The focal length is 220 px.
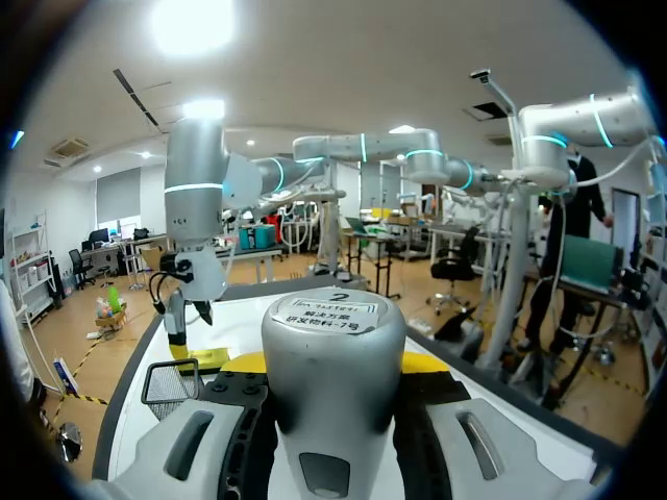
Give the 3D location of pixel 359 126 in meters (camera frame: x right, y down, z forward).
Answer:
(0.374, -2.458, 3.596)

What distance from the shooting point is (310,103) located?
2.657 meters

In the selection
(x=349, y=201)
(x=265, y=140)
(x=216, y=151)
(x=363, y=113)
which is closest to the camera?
(x=216, y=151)

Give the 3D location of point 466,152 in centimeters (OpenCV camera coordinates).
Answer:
(306.0, -253.5, 422.7)

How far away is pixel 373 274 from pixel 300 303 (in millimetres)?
3388

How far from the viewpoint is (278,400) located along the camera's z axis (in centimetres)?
6.7

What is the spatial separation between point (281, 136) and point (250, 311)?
4.208 m

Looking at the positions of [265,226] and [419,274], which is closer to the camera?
[265,226]

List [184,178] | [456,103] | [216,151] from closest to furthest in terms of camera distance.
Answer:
1. [184,178]
2. [216,151]
3. [456,103]

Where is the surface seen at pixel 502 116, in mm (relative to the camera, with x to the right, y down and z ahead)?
(2489, -2158, 2118)

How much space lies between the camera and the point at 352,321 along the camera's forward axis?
67 mm

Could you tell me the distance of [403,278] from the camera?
325.3 centimetres

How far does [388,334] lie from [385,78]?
2902 mm

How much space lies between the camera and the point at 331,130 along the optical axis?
3828mm

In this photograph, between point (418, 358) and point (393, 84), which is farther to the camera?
point (393, 84)

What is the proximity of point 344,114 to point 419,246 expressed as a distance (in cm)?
303.5

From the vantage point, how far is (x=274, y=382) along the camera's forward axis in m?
0.067

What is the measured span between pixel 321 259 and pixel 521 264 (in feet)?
6.888

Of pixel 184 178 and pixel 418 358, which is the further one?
pixel 184 178

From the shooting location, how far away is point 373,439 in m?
0.066

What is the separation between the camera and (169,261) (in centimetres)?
26.6

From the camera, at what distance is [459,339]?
1.060m

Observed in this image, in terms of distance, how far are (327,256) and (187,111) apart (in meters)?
2.909
